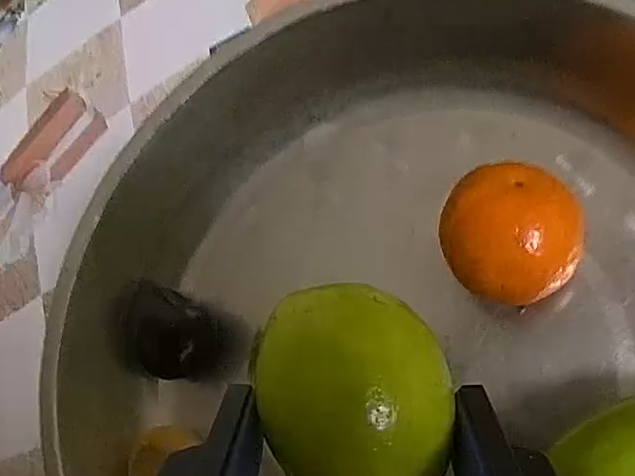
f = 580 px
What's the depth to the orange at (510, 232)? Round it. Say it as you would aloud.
Thirteen centimetres.
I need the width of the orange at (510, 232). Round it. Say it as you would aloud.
Four centimetres.
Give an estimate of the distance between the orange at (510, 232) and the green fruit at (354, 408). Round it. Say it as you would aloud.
Six centimetres.
